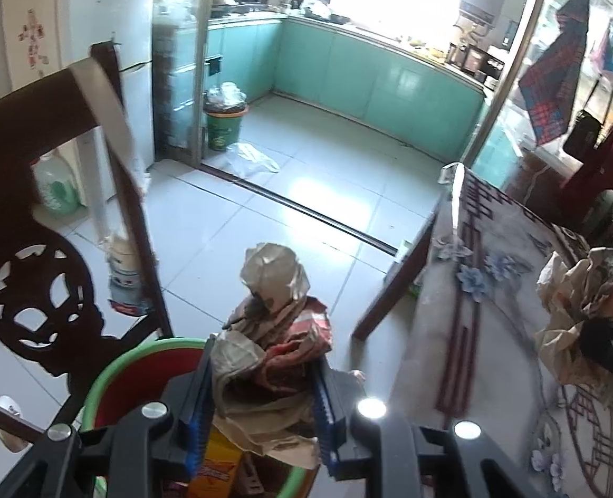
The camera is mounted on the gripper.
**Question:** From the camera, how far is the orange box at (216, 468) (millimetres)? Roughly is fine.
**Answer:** approximately 316 millimeters

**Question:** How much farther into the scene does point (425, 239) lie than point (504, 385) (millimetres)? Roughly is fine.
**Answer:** approximately 488 millimeters

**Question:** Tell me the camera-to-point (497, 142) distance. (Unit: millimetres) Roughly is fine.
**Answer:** approximately 1045 millimeters

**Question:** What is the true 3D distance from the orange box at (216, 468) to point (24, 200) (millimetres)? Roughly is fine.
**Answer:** approximately 385 millimeters

